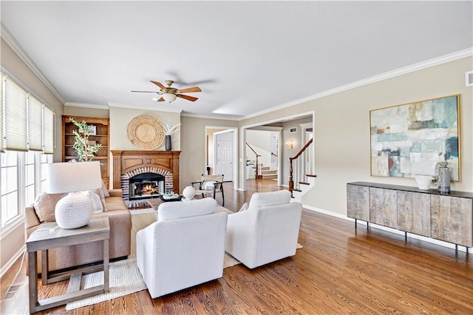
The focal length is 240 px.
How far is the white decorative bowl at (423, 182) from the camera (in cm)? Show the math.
Edges: (414, 178), (434, 178)
Actual size ≈ 27.9 cm
Apparent size = 434 − 414 = 20 px
Distance = focal length × actual size / apparent size = 240 × 27.9 / 20 = 334.8 cm
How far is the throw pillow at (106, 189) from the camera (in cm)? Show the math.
Edges: (102, 179), (108, 197)
Actual size ≈ 35.9 cm
Apparent size = √((108 − 102)² + (197 − 179)²) = 19 px
Distance = focal length × actual size / apparent size = 240 × 35.9 / 19 = 453.5 cm
